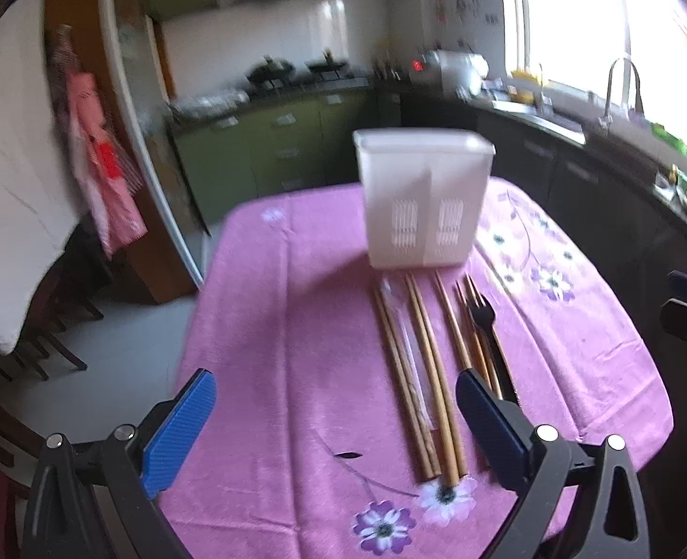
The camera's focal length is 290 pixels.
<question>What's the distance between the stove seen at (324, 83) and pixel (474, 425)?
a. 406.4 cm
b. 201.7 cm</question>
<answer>b. 201.7 cm</answer>
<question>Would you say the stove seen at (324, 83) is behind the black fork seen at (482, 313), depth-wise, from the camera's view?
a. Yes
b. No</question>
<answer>a. Yes</answer>
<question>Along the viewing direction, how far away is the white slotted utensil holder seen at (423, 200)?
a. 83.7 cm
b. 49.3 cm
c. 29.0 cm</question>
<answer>c. 29.0 cm</answer>
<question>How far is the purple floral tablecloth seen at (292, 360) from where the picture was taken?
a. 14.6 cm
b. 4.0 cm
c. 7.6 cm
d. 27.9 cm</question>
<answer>d. 27.9 cm</answer>
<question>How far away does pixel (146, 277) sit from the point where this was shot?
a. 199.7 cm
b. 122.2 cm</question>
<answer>b. 122.2 cm</answer>
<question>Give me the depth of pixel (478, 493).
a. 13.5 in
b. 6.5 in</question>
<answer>b. 6.5 in</answer>
